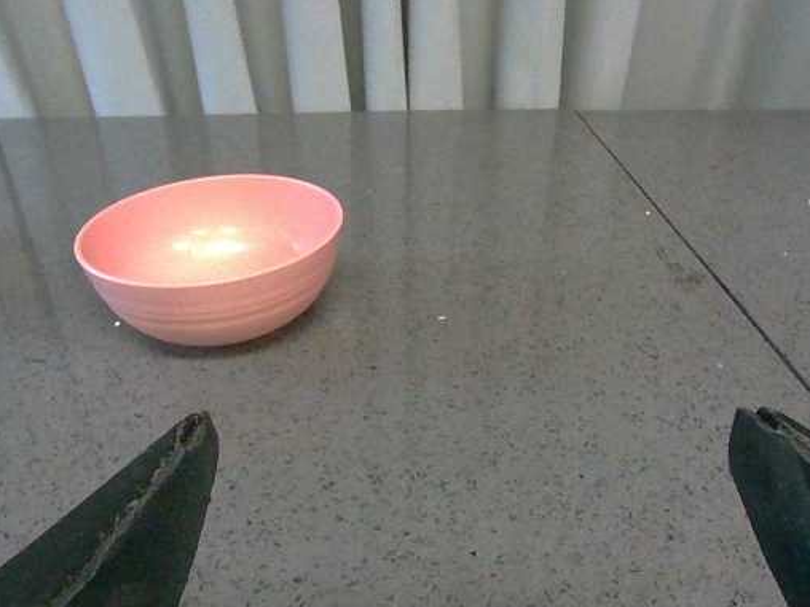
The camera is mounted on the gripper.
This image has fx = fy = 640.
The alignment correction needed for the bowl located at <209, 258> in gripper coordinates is 12.8 cm to the left and 11.3 cm down.
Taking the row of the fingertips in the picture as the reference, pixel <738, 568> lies below it.
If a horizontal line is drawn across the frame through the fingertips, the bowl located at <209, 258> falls above it.
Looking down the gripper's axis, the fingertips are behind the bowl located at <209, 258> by 26.9 cm.
